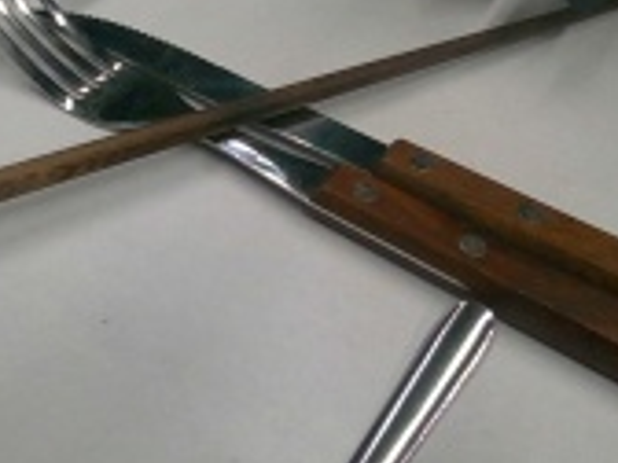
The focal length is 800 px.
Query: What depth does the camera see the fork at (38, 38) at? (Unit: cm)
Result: about 20cm
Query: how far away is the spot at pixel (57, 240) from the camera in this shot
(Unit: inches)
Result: about 7in
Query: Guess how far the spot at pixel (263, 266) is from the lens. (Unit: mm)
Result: about 175mm
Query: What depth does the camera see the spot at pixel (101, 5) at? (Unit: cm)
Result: about 23cm
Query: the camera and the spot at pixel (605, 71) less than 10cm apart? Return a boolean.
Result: false
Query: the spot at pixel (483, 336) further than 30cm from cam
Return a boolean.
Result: false
